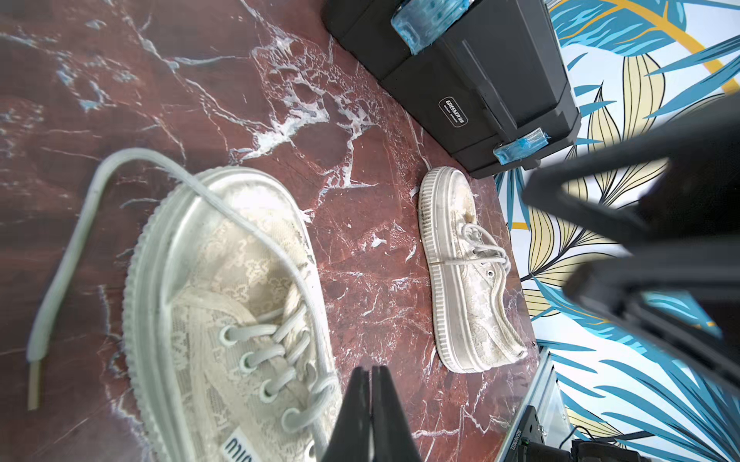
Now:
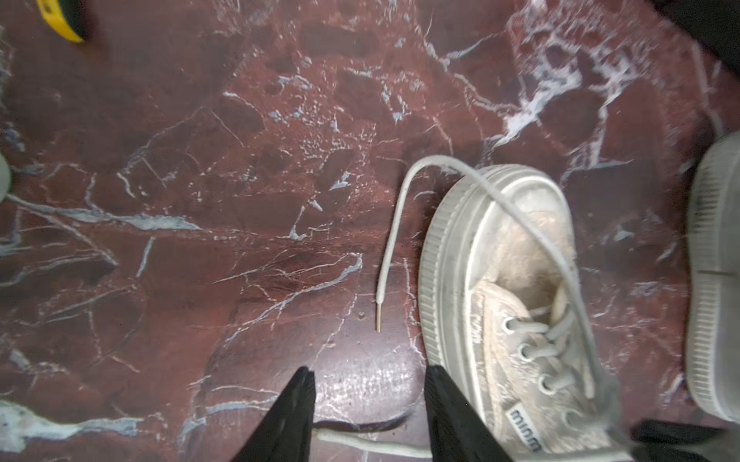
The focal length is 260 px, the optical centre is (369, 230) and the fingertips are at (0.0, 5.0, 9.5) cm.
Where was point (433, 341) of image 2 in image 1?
[139, 391]
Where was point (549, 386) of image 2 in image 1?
[270, 392]
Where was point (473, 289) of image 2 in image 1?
[172, 301]
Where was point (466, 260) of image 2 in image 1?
[162, 266]
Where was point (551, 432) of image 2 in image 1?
[272, 448]
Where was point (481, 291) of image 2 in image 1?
[184, 301]
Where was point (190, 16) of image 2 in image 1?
out of view
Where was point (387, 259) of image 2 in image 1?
[56, 290]
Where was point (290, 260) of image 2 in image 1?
out of view
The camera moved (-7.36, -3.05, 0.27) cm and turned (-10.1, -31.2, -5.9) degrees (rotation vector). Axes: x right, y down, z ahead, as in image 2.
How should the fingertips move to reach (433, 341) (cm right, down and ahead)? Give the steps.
Match in image 1: (139, 391)
Lens distortion: small
Without the rotation = (139, 391) rotated by (10.1, 31.2, 5.9) degrees = (321, 293)
Parallax in x = 321 - 433 = -112 px
Pixels from centre = 321 - 369 = -48 px
Depth = (focal length * move right - pixels from centre * move ahead) / parallax = (260 * (-7.36) - (-48) * 0.27) / (-112) = (-1913.6 - (-12.96)) / (-112) = -1900.64 / (-112) = 17.0 cm
Right of the camera ~ 4.2 cm
Down from the camera ~ 6.9 cm
Offset = (right, down, depth) - fingertips = (4.2, 6.9, 17.0) - (0.0, 5.0, 9.5) = (4.2, 1.9, 7.5) cm
Would closing now pinch that exact spot? no
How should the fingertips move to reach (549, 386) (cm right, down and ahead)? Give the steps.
Match in image 1: (270, 392)
Lens distortion: small
Without the rotation = (270, 392) rotated by (10.1, 31.2, 5.9) degrees = (407, 324)
Parallax in x = 407 - 549 = -142 px
Pixels from centre = 407 - 369 = 38 px
Depth = (focal length * move right - pixels from centre * move ahead) / parallax = (260 * (-7.36) - 38 * 0.27) / (-142) = (-1913.6 - 10.26) / (-142) = -1923.86 / (-142) = 13.5 cm
Right of the camera ~ 9.4 cm
Down from the camera ~ 7.7 cm
Offset = (right, down, depth) - fingertips = (9.4, 7.7, 13.5) - (0.0, 5.0, 9.5) = (9.4, 2.7, 4.0) cm
Would closing now pinch that exact spot? no
